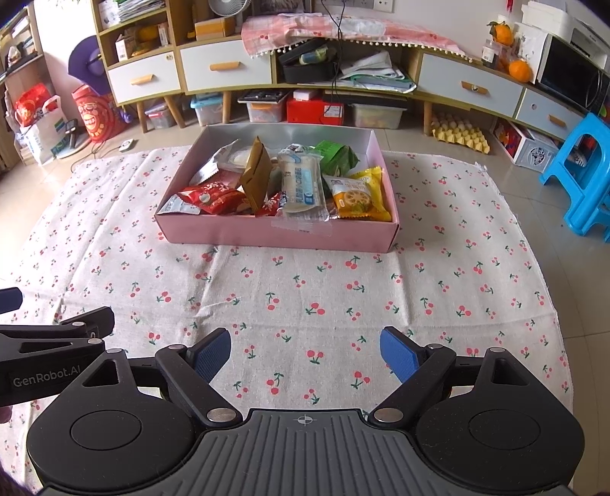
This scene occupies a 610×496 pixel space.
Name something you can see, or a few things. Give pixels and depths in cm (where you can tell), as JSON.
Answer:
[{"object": "blue plastic stool", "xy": [580, 172]}, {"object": "pale long packet", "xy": [303, 183], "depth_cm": 26.5}, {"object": "red packet", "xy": [214, 197], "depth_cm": 25.2}, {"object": "pink box", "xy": [267, 233], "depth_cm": 27.9}, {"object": "cherry-print cloth", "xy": [305, 298], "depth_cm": 26.4}, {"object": "green packet", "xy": [337, 157], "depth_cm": 32.3}]

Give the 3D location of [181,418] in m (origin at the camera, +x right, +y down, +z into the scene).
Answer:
(-0.028, 0.035, 0.052)

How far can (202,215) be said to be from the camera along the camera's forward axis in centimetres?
26.1

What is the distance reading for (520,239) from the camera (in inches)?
11.59

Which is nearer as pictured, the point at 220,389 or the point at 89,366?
the point at 89,366

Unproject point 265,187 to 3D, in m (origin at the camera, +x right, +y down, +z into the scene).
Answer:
(-0.039, -0.073, 0.269)

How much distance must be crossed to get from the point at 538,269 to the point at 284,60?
0.990 meters

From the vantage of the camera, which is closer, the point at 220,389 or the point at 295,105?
the point at 220,389

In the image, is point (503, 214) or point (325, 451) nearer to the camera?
point (325, 451)

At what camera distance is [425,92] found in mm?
869

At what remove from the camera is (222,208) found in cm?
25.3

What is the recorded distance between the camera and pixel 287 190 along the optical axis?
0.256 metres

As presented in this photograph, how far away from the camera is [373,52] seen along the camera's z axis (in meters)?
0.854

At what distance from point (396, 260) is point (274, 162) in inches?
7.18

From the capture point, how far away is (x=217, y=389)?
21.0cm

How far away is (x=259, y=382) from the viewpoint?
216mm

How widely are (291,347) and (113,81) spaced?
1.354 metres

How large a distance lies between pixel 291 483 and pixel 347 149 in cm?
35.5
